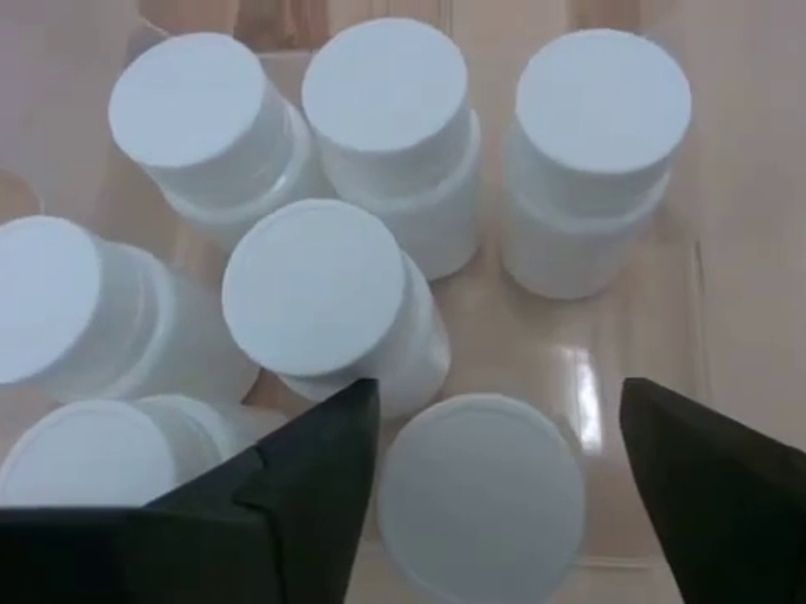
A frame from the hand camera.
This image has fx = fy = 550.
Q: For the fingertips to meet the bottle cap, what sideways, vertical and forward/back shift is required in cm?
A: 0.5 cm left, 0.6 cm down, 2.0 cm back
